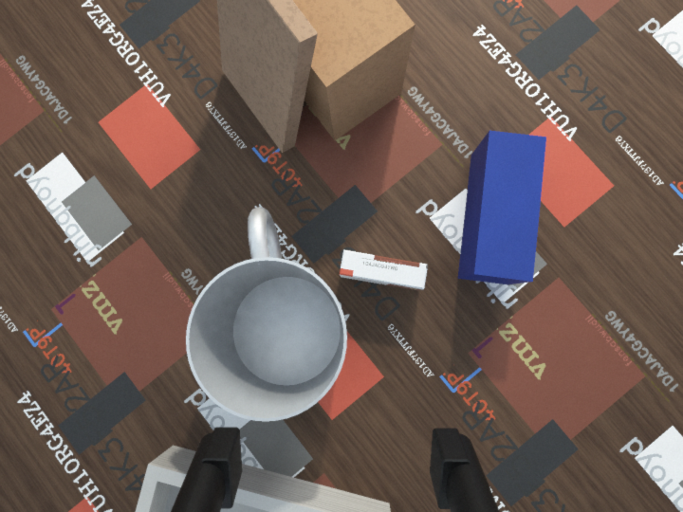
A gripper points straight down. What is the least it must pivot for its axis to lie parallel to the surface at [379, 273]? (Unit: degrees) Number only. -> 90
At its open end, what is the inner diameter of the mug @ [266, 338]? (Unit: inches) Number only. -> 3
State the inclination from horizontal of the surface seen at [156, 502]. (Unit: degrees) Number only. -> 90
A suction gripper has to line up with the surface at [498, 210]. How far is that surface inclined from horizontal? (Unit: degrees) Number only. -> 0
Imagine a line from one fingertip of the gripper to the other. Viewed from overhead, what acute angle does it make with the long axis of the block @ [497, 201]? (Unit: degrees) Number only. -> 83
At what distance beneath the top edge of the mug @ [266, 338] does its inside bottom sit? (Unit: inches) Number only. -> 3
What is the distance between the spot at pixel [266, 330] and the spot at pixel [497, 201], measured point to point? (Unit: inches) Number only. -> 6
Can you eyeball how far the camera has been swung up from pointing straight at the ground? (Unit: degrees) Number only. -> 6
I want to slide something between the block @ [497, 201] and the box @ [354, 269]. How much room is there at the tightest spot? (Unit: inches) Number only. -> 1
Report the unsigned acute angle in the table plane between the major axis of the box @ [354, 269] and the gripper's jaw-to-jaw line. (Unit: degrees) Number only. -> 10
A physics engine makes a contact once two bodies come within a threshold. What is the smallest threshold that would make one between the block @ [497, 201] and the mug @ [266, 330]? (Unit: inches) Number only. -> 3
